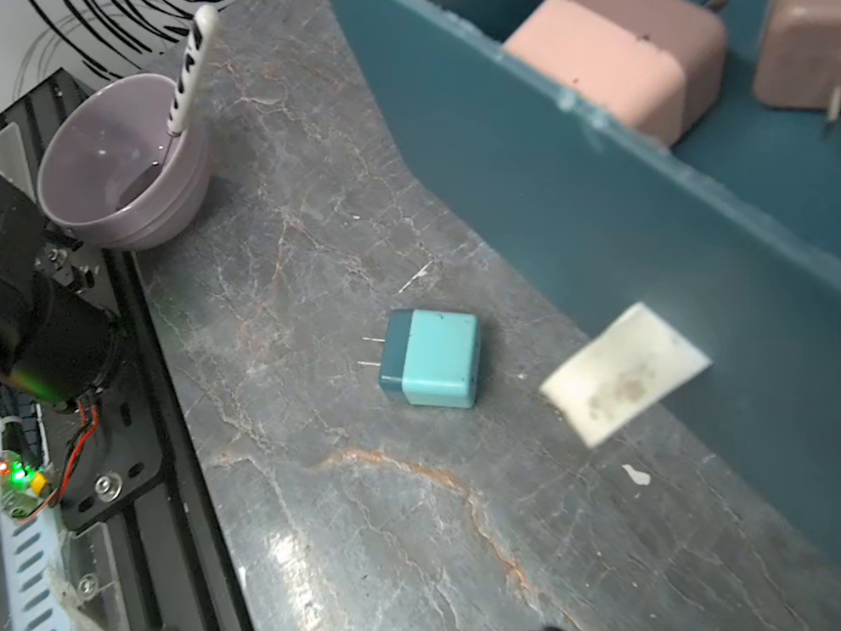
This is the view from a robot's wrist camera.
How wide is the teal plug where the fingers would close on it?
4.6 cm.

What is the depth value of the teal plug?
27.8 cm.

